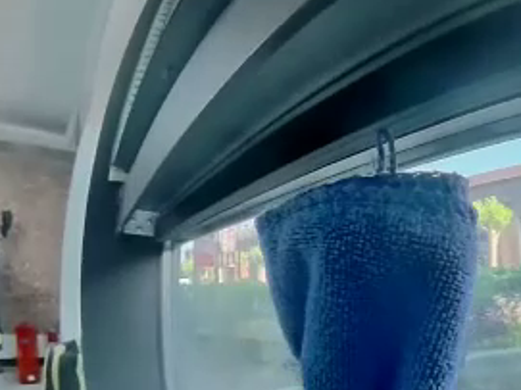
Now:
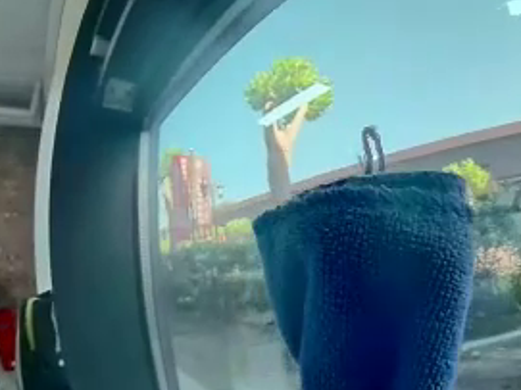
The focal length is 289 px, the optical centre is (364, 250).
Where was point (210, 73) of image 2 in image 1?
[223, 234]
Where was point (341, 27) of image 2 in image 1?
hidden
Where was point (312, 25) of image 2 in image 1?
hidden
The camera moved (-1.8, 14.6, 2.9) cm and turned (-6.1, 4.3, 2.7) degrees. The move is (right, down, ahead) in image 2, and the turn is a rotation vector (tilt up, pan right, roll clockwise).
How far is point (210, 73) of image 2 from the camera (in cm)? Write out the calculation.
Same point in image 1: (223, 234)
Lens distortion: too large to triangulate
Estimated depth ≈ 25.7 cm
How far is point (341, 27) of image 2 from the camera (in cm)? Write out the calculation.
Same point in image 1: hidden, so can't triangulate
Estimated depth ≈ 17.2 cm
